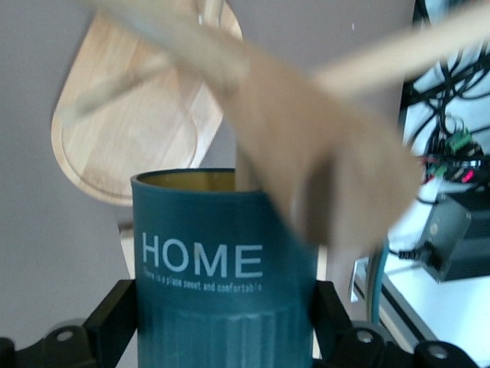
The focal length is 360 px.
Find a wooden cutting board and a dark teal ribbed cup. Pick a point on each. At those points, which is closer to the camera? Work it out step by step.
Wooden cutting board: pixel (161, 126), depth ≈ 33.3 cm
Dark teal ribbed cup: pixel (224, 276), depth ≈ 11.5 cm
Depths: 11.5 < 33.3
Closer to the camera: dark teal ribbed cup
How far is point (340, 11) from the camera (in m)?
0.337
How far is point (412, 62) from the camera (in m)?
0.085
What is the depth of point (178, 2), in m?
0.288
